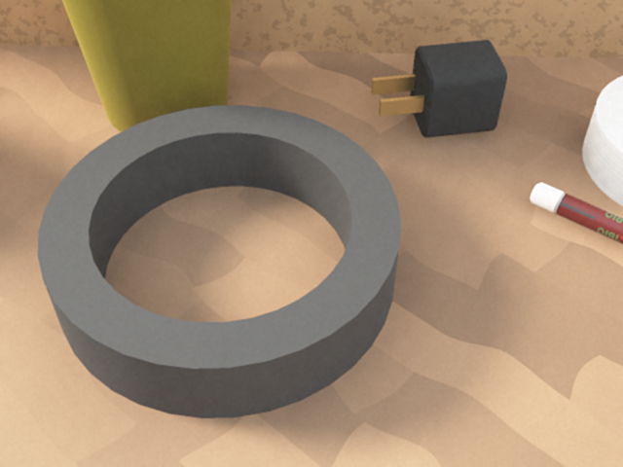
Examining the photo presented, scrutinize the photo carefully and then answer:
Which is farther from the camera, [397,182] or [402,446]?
[397,182]

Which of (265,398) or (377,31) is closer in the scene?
(265,398)

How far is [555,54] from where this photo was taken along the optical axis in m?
0.33

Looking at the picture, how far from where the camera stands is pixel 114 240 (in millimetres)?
255

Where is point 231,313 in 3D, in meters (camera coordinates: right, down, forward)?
(-0.024, 0.024, 0.239)

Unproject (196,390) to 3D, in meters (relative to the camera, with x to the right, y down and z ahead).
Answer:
(-0.030, 0.040, 0.205)

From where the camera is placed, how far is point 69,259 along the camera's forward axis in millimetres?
222

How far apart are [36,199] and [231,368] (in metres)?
0.11

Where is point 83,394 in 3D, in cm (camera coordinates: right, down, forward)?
(-6.3, 4.4, 22.0)

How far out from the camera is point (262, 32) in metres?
0.33

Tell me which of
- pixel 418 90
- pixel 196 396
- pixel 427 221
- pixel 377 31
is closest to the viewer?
pixel 196 396

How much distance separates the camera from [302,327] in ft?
0.68

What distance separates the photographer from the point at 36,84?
0.32 metres

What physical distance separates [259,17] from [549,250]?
14.8cm

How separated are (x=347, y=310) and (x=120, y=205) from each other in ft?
0.28

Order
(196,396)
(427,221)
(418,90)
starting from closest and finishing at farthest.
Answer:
(196,396)
(427,221)
(418,90)

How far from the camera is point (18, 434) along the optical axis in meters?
0.21

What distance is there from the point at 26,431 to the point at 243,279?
0.07 meters

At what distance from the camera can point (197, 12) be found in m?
0.26

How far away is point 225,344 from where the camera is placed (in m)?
0.20

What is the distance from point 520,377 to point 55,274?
0.430 feet

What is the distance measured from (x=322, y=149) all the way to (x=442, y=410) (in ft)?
0.29
